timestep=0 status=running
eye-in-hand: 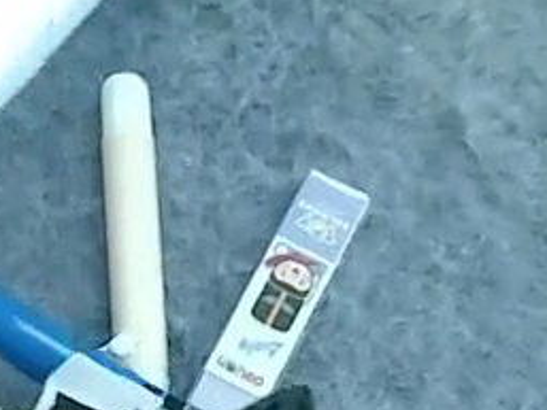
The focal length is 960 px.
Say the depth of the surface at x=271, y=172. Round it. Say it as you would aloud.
Twenty-four centimetres.
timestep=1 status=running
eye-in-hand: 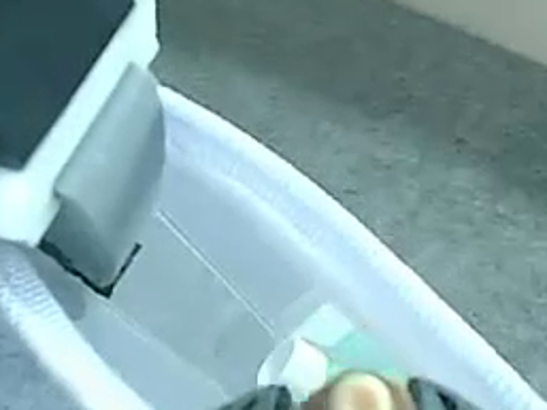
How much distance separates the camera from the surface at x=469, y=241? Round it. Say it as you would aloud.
Forty-two centimetres.
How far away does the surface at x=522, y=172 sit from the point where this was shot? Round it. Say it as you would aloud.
Forty-five centimetres.
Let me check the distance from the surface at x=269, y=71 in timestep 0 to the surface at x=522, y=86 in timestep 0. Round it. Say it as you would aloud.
Six centimetres.
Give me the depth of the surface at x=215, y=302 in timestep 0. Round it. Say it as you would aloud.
Twenty-three centimetres.
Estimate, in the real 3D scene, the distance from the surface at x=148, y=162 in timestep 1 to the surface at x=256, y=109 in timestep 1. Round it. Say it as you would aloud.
Thirty-five centimetres.
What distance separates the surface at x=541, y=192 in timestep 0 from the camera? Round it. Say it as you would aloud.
Twenty-three centimetres.
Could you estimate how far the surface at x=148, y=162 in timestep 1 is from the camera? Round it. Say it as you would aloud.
Sixteen centimetres.
